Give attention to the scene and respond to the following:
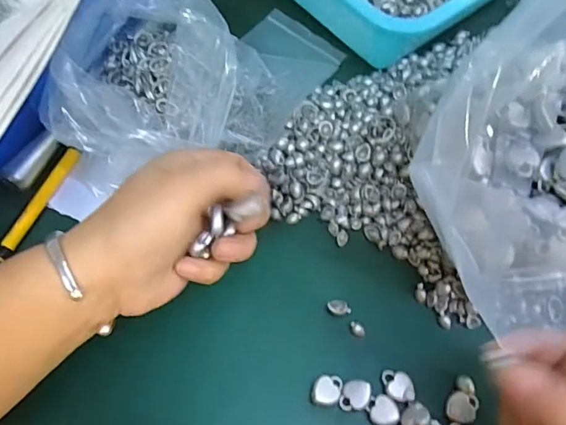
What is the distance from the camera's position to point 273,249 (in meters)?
0.323

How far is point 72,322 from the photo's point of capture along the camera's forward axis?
0.751 feet

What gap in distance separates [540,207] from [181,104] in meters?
0.233

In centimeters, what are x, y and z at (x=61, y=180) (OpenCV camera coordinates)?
(-15.7, -2.3, 34.1)

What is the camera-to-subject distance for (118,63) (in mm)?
355

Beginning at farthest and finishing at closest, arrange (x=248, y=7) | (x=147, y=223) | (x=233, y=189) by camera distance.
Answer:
(x=248, y=7)
(x=233, y=189)
(x=147, y=223)

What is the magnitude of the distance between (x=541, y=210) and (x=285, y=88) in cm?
21.9

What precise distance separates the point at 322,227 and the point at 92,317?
0.163m

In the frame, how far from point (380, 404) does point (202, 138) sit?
197mm

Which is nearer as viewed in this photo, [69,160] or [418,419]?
[418,419]

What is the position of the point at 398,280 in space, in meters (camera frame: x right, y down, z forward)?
(0.077, 0.045, 0.321)

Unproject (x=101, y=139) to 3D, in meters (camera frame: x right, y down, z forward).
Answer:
(-0.108, -0.044, 0.287)

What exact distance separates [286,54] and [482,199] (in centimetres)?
22.3

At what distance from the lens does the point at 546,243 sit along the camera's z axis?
9.71 inches

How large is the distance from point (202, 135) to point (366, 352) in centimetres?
17.4

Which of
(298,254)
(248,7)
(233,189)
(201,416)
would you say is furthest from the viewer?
(248,7)

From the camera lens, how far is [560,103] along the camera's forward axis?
266 mm

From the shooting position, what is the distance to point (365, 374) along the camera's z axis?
29.2 centimetres

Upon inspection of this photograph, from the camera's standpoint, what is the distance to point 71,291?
0.220 meters

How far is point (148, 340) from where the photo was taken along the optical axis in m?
0.286

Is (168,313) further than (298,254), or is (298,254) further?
(298,254)

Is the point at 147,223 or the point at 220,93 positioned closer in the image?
the point at 147,223

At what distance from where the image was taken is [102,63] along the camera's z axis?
35.2 cm
